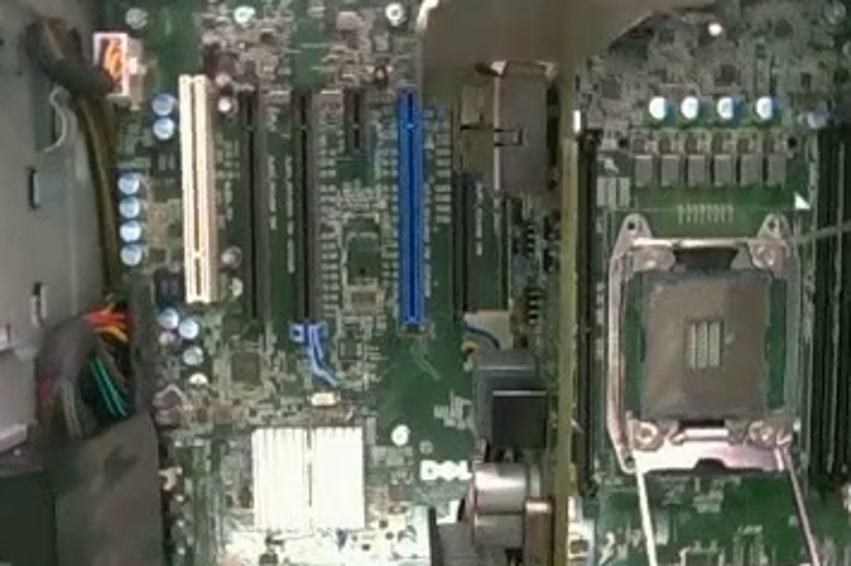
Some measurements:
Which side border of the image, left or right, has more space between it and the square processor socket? Left
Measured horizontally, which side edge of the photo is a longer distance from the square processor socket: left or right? Left
